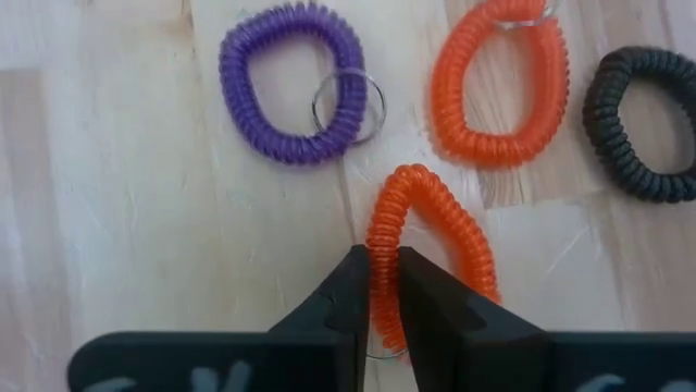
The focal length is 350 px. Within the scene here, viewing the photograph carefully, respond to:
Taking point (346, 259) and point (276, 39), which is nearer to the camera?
point (346, 259)

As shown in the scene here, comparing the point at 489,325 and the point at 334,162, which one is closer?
the point at 489,325

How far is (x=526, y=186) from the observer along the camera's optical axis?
11.8 cm

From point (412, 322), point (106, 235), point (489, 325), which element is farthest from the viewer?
point (106, 235)

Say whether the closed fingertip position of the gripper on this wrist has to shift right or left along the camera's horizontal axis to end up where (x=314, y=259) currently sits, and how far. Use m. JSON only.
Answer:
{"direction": "left", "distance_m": 0.022}

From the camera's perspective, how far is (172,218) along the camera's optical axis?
115 millimetres

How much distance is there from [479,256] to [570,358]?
7.8 centimetres

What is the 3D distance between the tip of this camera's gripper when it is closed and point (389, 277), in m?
0.006

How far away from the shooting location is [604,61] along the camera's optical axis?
0.394 ft

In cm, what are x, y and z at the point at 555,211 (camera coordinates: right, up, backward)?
(6.8, -0.5, -11.8)

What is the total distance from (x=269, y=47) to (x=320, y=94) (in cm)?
2.4

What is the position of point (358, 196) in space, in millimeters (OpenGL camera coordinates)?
(2, 0, -117)

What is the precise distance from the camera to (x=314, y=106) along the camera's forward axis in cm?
11.7

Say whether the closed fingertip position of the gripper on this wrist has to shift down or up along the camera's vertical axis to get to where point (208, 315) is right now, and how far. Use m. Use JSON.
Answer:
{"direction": "down", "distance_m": 0.019}

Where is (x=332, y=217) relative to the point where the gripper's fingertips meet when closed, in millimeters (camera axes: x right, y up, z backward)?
(-17, 12, -7)

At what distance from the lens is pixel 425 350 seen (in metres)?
0.08

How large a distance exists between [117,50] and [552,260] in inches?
6.40

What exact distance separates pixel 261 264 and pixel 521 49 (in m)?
0.12

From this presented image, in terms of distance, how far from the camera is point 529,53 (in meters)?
0.12

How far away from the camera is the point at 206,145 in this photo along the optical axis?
0.384ft

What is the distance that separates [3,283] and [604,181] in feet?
0.65

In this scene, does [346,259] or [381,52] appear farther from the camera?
[381,52]

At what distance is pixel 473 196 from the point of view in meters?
0.12

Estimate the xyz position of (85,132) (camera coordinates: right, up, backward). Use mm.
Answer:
(-88, 22, -116)

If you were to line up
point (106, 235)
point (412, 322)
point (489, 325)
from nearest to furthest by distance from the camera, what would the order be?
point (489, 325)
point (412, 322)
point (106, 235)

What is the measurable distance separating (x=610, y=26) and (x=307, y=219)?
0.414 ft

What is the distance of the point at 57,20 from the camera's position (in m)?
0.12
